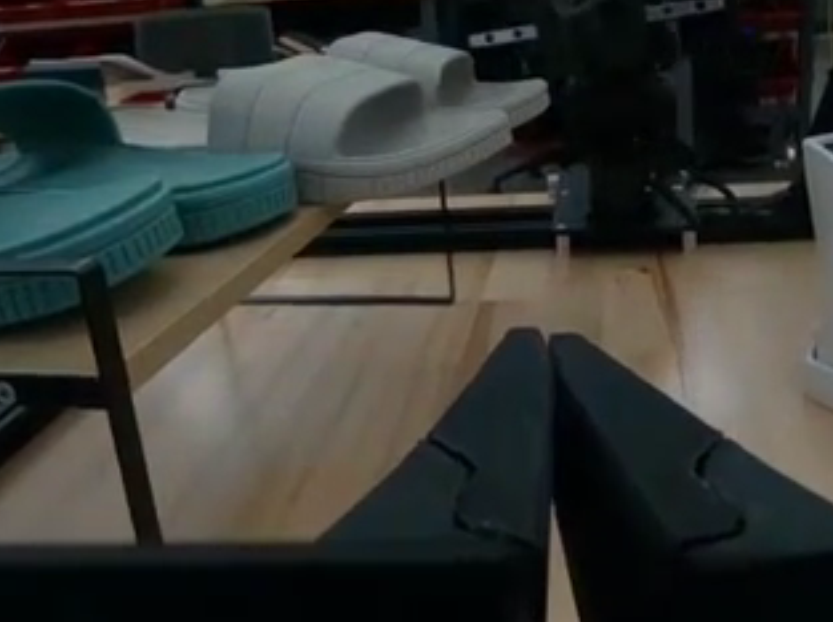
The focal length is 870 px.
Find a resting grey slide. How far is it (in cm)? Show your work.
Position in the image: (443, 67)
Opposite edges: (328, 49), (547, 103)
Size in pixels = √((547 − 328)² + (103 − 49)²) = 226 px
Actual size ≈ 13.8 cm
Depth = focal length × actual size / size in pixels = 870 × 13.8 / 226 = 53.1 cm
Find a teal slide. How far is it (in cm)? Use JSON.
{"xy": [235, 187], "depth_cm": 36.3}
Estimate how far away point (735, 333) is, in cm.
57.3
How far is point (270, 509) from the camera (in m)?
0.43
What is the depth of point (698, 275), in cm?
67.8
